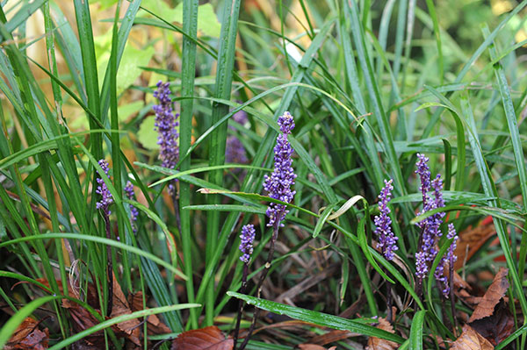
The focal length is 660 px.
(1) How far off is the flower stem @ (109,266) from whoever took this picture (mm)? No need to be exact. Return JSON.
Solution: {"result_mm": 576}
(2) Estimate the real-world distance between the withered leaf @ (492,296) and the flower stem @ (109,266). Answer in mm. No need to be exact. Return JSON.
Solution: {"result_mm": 354}
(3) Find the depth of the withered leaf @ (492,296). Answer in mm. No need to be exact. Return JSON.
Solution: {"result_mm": 623}
